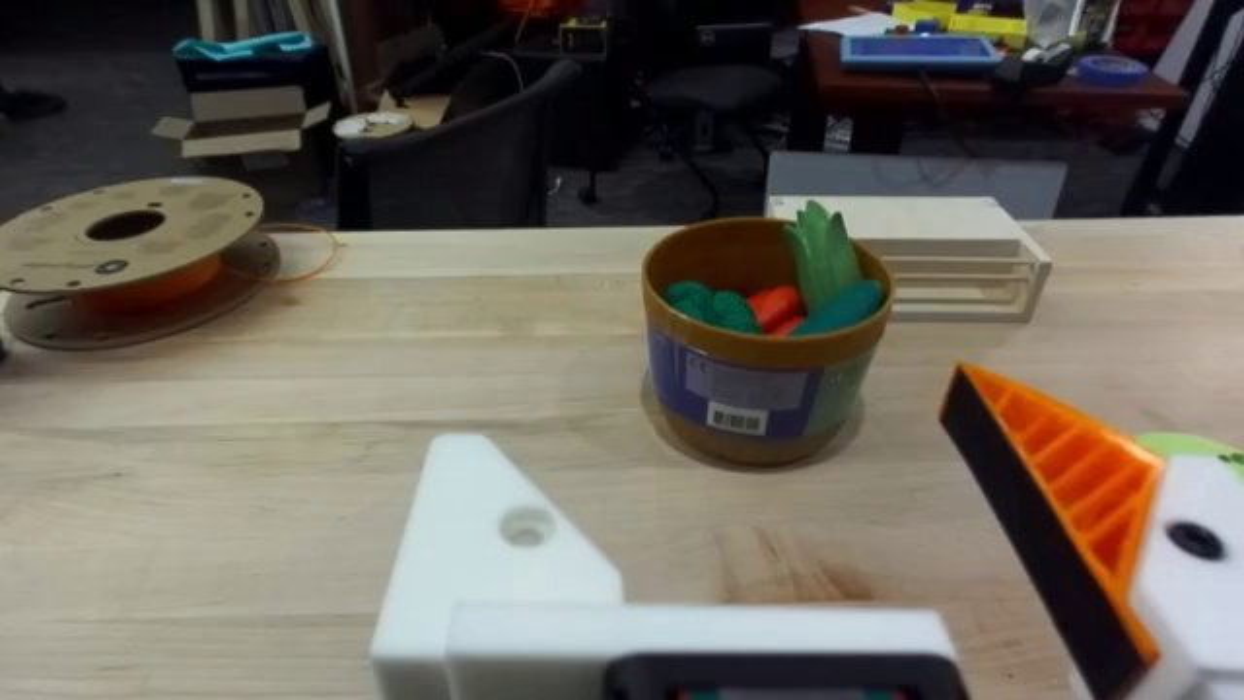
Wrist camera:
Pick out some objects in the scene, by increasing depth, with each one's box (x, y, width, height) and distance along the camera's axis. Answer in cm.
1. brown plastic bucket: [641, 218, 253, 247], 37.1 cm
2. green toy vegetable: [789, 280, 93, 56], 37.8 cm
3. light green object: [1135, 432, 109, 46], 39.1 cm
4. green toy vegetable: [665, 280, 97, 54], 39.4 cm
5. light green object: [783, 200, 78, 109], 40.7 cm
6. cardboard filament spool: [0, 177, 280, 173], 53.1 cm
7. black office chair: [338, 60, 243, 169], 106.8 cm
8. blue tape roll: [1077, 54, 72, 34], 137.2 cm
9. blue tray: [842, 35, 159, 39], 150.6 cm
10. black office chair: [626, 0, 157, 218], 272.0 cm
11. teal cloth: [173, 31, 142, 31], 295.0 cm
12. open cardboard box: [152, 86, 178, 72], 295.8 cm

